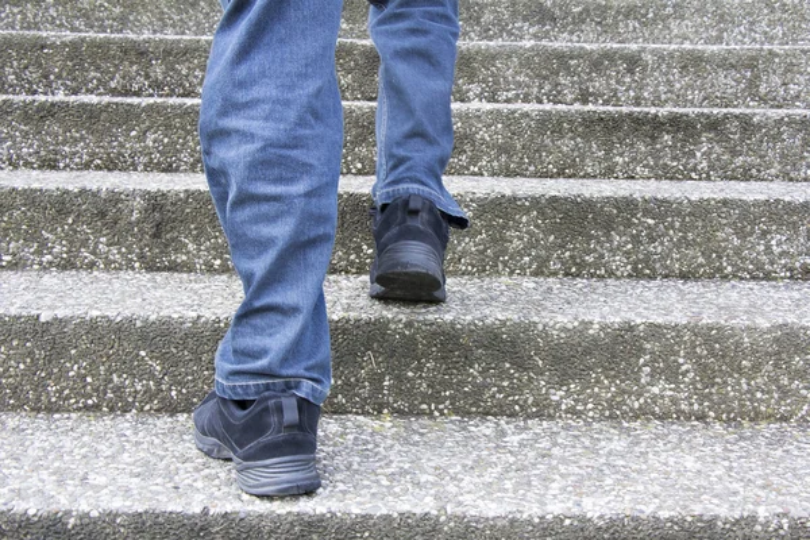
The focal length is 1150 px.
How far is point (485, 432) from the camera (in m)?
1.460
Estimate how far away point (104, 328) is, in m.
1.479
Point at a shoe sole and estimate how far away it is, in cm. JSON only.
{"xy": [266, 471], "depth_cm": 125.5}
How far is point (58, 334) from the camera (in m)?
1.479
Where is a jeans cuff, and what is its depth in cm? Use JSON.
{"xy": [270, 386], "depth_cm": 124.8}
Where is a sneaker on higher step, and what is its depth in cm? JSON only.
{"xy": [409, 250], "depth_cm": 146.9}
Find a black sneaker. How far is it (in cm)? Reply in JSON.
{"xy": [262, 440], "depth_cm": 124.9}
